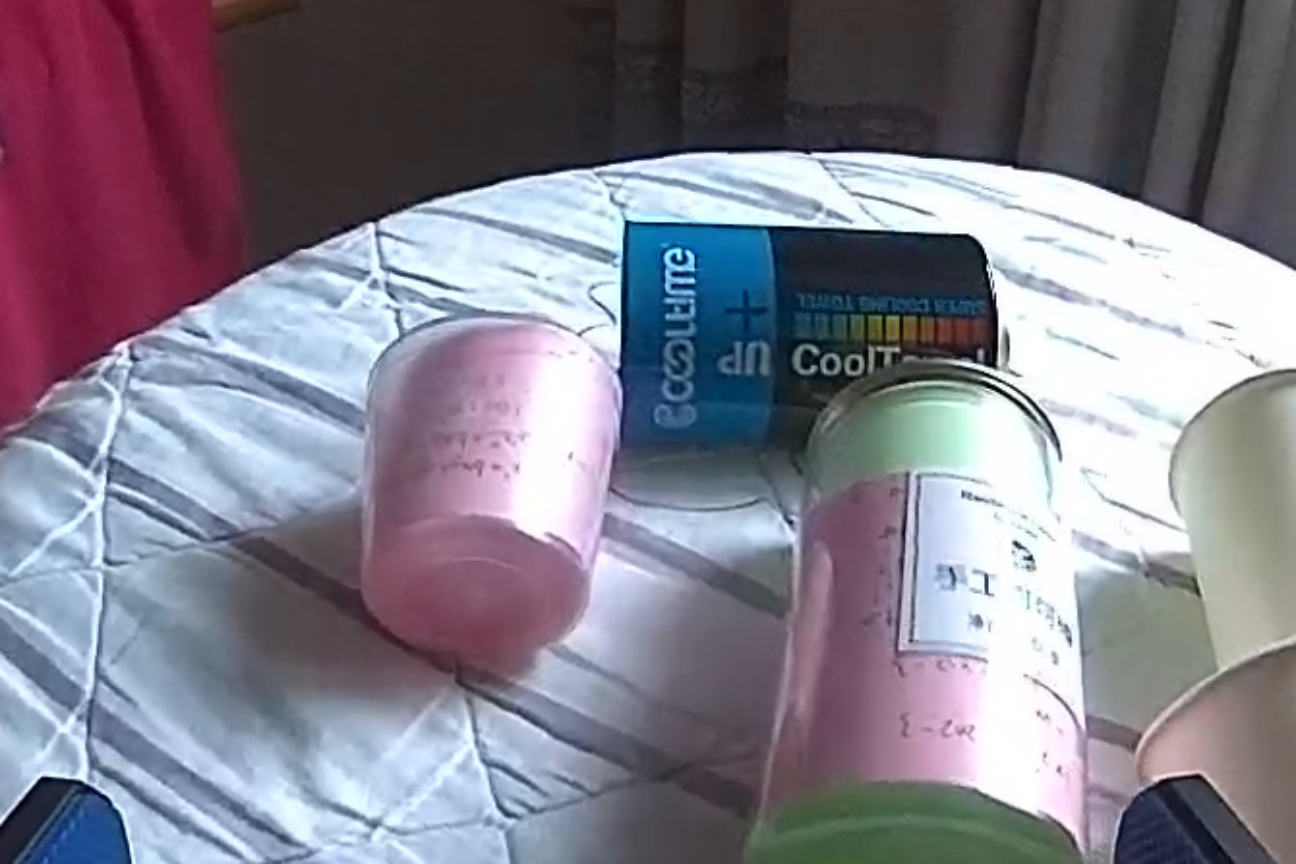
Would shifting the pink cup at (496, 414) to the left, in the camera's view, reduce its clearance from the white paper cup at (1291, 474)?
No.
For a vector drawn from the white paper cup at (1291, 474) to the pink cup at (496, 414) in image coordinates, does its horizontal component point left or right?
Left.
